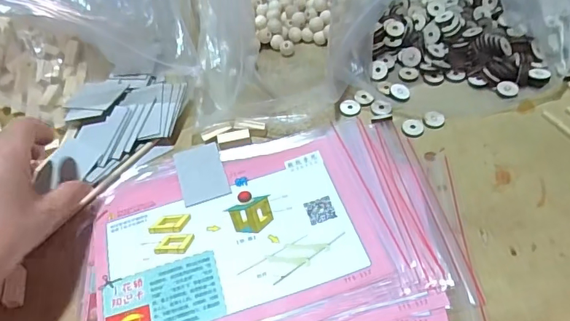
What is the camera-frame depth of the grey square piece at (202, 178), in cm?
40.7
